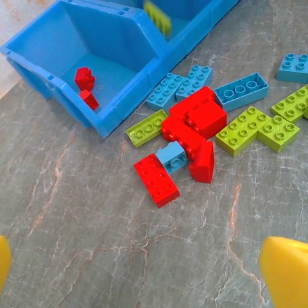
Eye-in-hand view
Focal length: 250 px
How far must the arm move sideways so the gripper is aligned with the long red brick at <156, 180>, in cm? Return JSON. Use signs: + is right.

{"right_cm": 2.8}

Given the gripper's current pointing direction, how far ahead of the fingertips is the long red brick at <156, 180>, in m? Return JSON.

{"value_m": 0.199}

